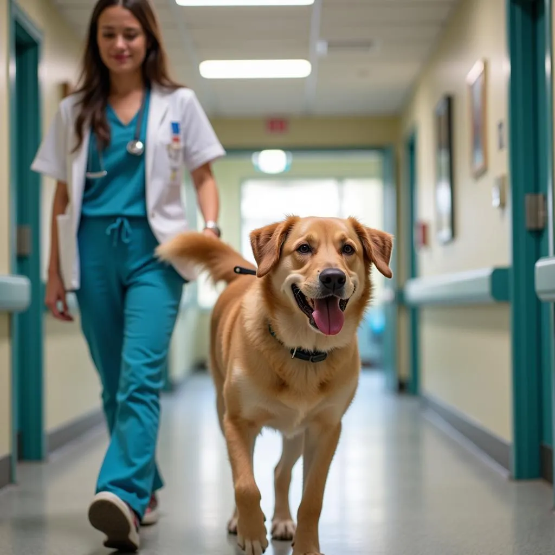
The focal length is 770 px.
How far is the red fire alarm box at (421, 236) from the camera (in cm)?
628.9
